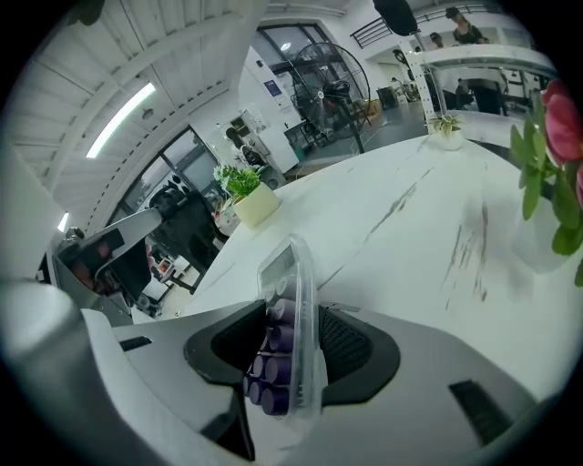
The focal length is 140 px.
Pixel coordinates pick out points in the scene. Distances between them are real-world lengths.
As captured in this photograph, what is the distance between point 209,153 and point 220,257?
138.90 inches

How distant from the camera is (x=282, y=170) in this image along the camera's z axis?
113.86 inches

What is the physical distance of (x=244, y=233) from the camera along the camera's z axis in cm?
37.2

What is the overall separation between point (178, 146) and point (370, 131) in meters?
4.11

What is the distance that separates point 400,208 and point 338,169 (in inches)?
9.13

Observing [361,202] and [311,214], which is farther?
[311,214]

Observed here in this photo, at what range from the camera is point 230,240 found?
39.2cm

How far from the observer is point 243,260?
0.911ft

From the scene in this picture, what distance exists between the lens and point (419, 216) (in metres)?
0.13

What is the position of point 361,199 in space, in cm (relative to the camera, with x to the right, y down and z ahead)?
(11.3, -5.8, 21.0)

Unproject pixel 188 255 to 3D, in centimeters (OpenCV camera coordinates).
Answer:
(-67.3, 13.0, 75.8)

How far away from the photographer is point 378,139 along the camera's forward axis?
1.62 meters

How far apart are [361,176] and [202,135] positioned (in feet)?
11.71

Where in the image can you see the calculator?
(289, 299)

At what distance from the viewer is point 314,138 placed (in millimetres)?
3212

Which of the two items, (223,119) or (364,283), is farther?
(223,119)

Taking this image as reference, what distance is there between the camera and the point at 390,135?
1524mm

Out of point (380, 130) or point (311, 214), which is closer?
point (311, 214)
